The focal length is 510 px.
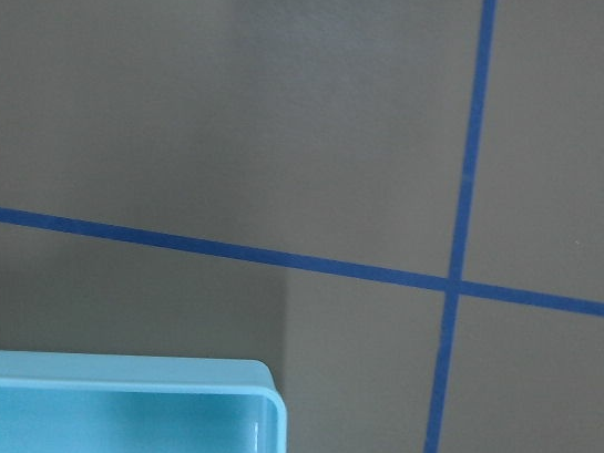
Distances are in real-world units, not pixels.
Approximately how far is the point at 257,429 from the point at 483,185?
24.1cm

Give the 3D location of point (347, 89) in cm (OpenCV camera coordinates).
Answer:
(3.4, -10.1, 37.8)

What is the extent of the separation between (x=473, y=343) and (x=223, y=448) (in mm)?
196

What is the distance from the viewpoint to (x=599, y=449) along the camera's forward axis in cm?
37.6

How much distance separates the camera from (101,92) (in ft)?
1.22

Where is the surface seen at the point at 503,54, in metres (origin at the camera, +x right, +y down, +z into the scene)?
(0.151, -0.129, 0.384)

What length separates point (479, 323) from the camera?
376 mm

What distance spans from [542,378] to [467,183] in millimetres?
155

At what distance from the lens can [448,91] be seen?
0.38m

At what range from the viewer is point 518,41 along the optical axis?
38.5cm

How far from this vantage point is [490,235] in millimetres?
379

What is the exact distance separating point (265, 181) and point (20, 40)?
0.665 feet

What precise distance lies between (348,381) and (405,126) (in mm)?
192

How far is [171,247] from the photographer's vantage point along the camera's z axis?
1.210 ft

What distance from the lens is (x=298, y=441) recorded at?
0.37 m

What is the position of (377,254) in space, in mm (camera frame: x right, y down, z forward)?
(55, 20, 375)

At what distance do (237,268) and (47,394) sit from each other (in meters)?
0.16

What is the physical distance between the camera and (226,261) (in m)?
0.37
